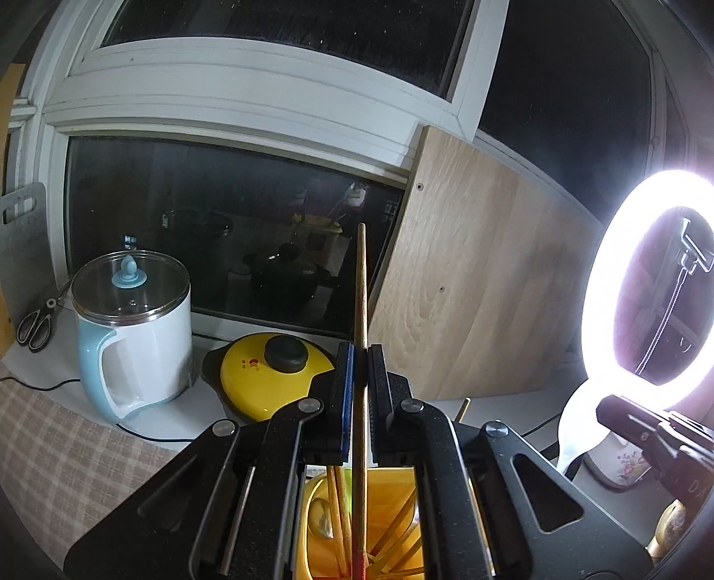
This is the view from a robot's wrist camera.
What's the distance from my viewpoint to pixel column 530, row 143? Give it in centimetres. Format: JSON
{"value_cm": 40}
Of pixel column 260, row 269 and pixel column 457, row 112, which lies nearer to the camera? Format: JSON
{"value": "pixel column 457, row 112"}
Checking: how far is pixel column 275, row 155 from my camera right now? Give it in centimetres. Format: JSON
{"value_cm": 34}
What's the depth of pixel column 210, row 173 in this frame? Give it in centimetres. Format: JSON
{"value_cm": 34}
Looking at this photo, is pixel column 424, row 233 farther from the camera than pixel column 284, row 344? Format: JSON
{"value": true}
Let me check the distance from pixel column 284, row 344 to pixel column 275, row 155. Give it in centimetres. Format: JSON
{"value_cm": 25}
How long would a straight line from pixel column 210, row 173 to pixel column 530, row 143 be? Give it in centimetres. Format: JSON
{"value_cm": 56}
